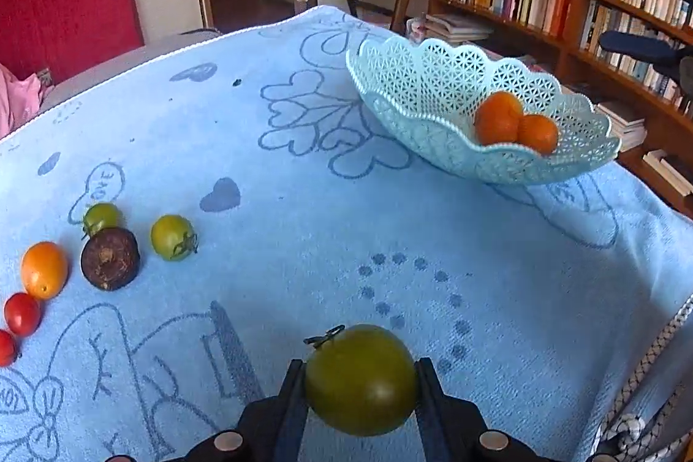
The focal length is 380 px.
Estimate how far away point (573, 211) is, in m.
0.236
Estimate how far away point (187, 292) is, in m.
0.202
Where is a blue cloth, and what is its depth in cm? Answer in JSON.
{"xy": [426, 268], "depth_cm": 21.1}
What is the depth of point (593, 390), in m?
0.161
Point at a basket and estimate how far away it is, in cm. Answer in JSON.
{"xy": [426, 71], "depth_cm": 31.5}
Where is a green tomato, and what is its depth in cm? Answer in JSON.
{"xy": [361, 389], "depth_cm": 10.3}
